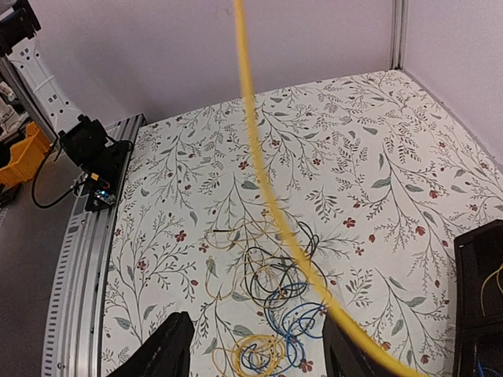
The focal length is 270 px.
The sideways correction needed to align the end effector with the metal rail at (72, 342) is 27.7 cm to the left.
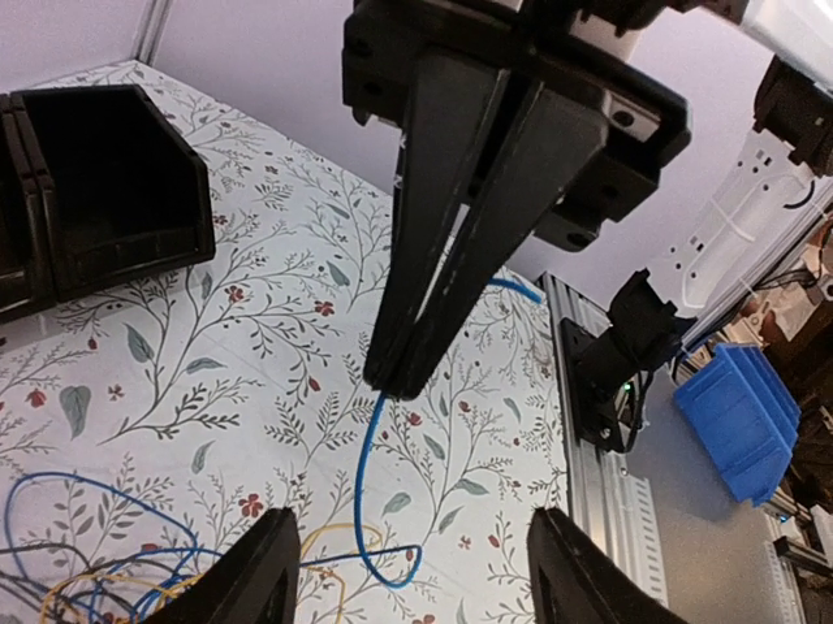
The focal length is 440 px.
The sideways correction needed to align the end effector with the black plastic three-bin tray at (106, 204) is 25.0 cm to the left.
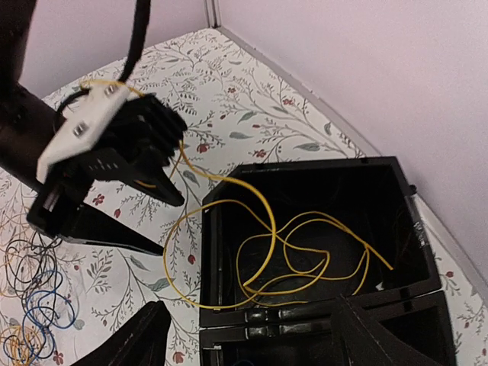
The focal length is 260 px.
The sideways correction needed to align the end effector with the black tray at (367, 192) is 11.7 cm to the right.
